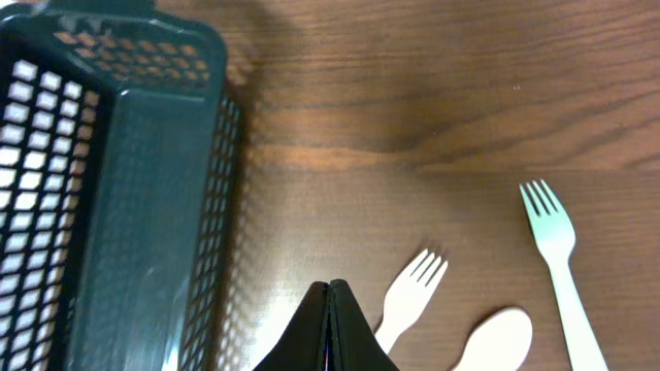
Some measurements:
Prompt: the depth at the spot at pixel (393, 160) in mm? Leave out the unit.
Response: 241

Prompt: What depth would a depth sensor at the camera report for the spot at pixel (503, 213) in mm? Leave out the unit.
Response: 234

Prompt: Let me know the depth of the spot at pixel (306, 137). I need it in mm. Leave out the unit.
Response: 246

Prompt: What's the z-distance of the spot at pixel (552, 344) from the camera in mm? Leave out the unit.
Response: 225

Prompt: What distance separates the spot at pixel (474, 166) from the camera in mm? Leave out the unit.
Response: 238

Prompt: how far away is the spot at pixel (233, 203) from the camera in this shot
I need it in mm. Leave out the unit.
Response: 245

Prompt: At what distance from the camera does the spot at pixel (234, 33) appear in mm? Leave out the unit.
Response: 256

